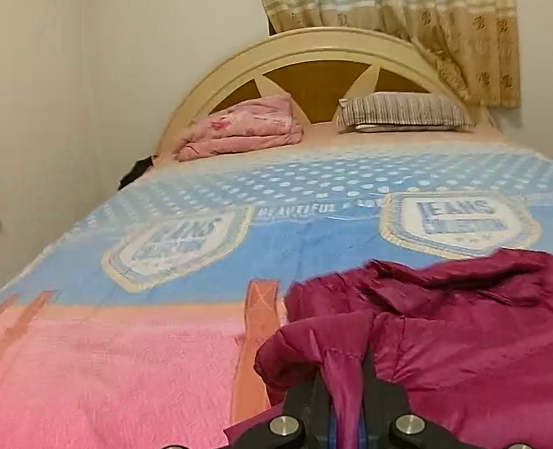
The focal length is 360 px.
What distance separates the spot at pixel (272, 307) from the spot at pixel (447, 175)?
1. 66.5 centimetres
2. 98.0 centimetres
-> 1
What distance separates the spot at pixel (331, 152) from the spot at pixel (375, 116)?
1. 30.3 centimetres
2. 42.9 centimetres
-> 2
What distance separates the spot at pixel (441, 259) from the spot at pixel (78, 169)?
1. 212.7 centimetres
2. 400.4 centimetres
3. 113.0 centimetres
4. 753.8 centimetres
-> 1
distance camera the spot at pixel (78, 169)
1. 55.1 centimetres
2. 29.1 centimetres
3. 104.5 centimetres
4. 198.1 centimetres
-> 4
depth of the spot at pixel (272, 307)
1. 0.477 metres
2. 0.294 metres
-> 1
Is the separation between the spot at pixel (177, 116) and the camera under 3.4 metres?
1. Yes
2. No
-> 1
